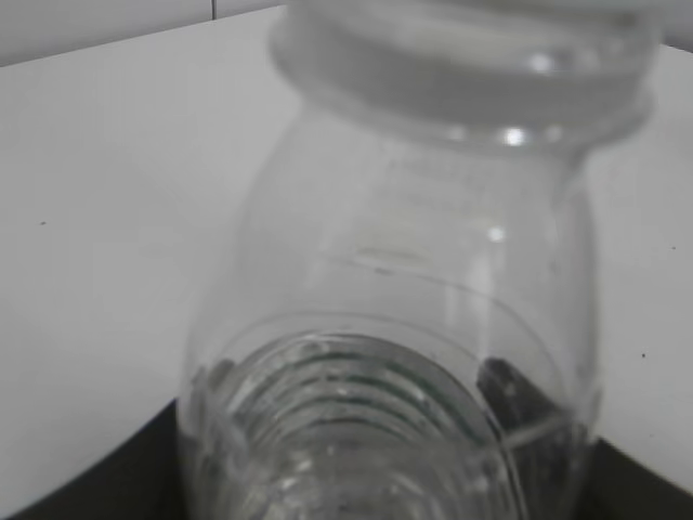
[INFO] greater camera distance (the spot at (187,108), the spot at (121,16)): the spot at (121,16)
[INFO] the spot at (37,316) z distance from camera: 16.4 cm
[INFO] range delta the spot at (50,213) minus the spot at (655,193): -18.7 cm
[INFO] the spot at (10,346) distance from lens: 15.4 cm
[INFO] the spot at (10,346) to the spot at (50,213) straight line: 6.1 cm
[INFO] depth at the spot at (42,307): 16.7 cm
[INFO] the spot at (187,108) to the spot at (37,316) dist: 15.1 cm
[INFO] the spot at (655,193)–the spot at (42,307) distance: 38.8 cm
